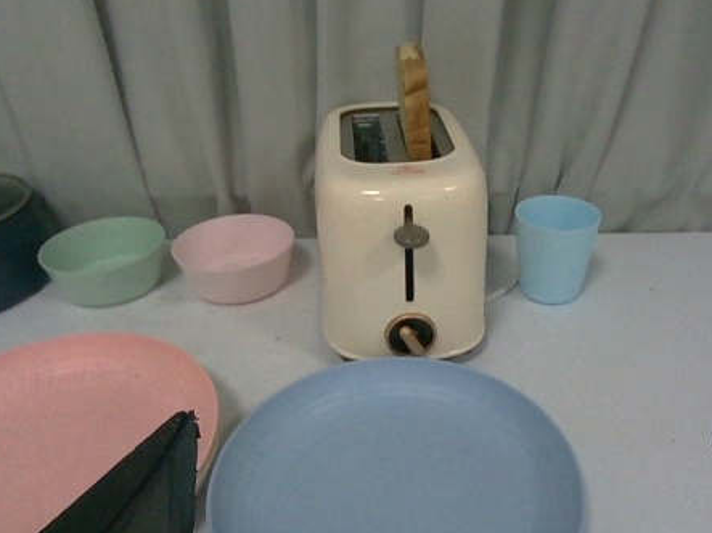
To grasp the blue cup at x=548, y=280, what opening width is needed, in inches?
approximately 2.6 inches
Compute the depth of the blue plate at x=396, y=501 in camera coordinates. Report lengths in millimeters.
approximately 408 millimeters
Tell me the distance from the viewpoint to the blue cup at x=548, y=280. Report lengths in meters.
approximately 0.588 meters
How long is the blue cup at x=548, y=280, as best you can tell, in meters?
approximately 0.105 meters
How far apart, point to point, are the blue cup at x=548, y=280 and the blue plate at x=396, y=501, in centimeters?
approximately 27.0 centimeters
